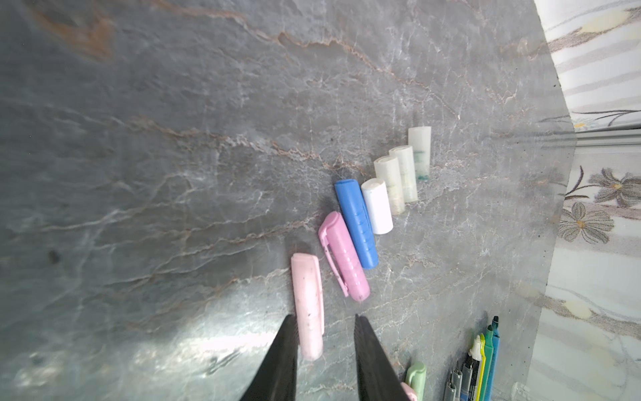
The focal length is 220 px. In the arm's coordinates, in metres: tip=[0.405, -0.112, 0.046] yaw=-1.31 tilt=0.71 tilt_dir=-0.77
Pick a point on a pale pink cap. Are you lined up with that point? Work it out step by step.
Pale pink cap: at (307, 305)
Going straight down, the gripper lands at: (291, 295)
Offset right in the picture ≈ 0.006 m
Offset up in the picture ≈ -0.005 m
Picture right, in the arm's axes = (cos(yaw), sin(yaw)) = (cos(-1.31), sin(-1.31)) = (0.258, -0.966)
Picture up, in the arm's axes = (-sin(yaw), cos(yaw)) = (0.966, 0.258)
Move = offset right · picture right + offset up · picture up = 0.006 · (0.258, -0.966) + (-0.005) · (0.966, 0.258) = (-0.003, -0.007) m
New position = tip + move = (0.405, -0.112) + (-0.003, -0.007) = (0.402, -0.119) m
Length of the move = √((-0.003)² + (-0.007)²) = 0.008 m
Lined up (within 0.02 m)? 0.008 < 0.02, so yes
